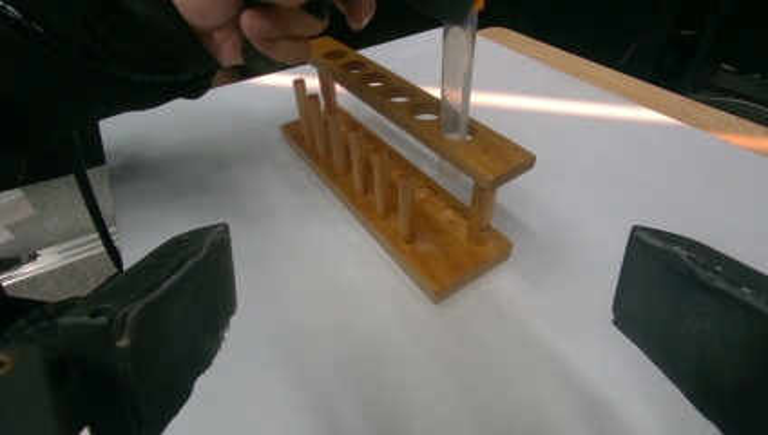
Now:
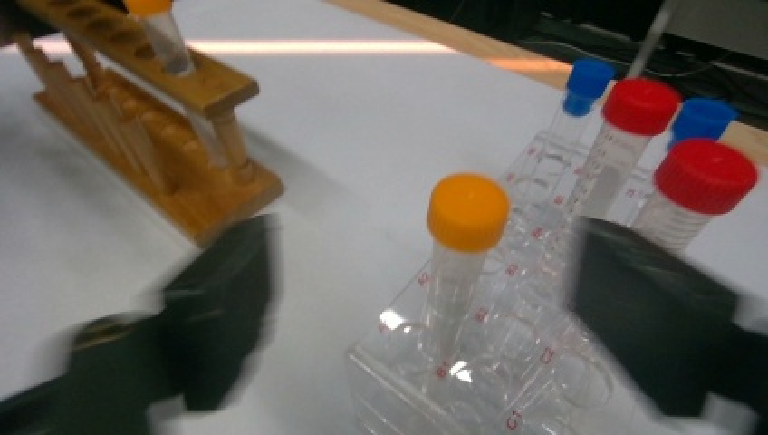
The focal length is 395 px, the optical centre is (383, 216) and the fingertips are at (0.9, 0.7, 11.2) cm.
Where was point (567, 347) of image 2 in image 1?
out of view
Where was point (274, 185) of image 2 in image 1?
[506, 251]
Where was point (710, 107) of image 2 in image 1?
out of view
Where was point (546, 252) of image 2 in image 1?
out of view
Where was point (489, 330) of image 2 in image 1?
out of view
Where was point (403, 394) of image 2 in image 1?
out of view
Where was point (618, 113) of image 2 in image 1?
out of view
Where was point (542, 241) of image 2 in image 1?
out of view
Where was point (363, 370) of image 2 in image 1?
out of view
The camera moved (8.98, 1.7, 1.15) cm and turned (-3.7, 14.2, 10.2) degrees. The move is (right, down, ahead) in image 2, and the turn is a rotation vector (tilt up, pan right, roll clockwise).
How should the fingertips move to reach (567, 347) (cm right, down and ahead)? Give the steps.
Match in image 1: out of view, so can't triangulate
Depth by eye ≈ 13.1 cm
Right of the camera = (x - centre x) · depth / focal length = (567 - 383) · 13.1 / 395 = 6.1 cm
Down from the camera = (y - centre y) · depth / focal length = (347 - 216) · 13.1 / 395 = 4.3 cm
From the fingertips = (right, down, depth) - fingertips = (6.1, 4.3, 13.1) - (0.9, 0.7, 11.2) = (5.2, 3.6, 1.9) cm
Would closing now pinch that exact spot? no
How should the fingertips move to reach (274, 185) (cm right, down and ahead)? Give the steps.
Match in image 1: (506, 251)
Lens distortion: small
With the camera's turn undone = (506, 251) rotated by (3.7, -14.2, -10.2) degrees = (406, 212)
Shift in x = 406 - 274 = 132 px
Pixels from centre = 406 - 383 = 23 px
Depth = (focal length · move right - pixels from centre · move ahead) / shift = (395 · 8.98 - 23 · 1.15) / 132 = (3547.1 - 26.45) / 132 = 3520.65 / 132 = 26.7 cm
Right of the camera = (x - centre x) · depth / focal length = (274 - 383) · 26.7 / 395 = -7.4 cm
Down from the camera = (y - centre y) · depth / focal length = (185 - 216) · 26.7 / 395 = -2.1 cm
From the fingertips = (right, down, depth) - fingertips = (-7.4, -2.1, 26.7) - (0.9, 0.7, 11.2) = (-8.3, -2.8, 15.5) cm
Would closing now pinch that exact spot? no
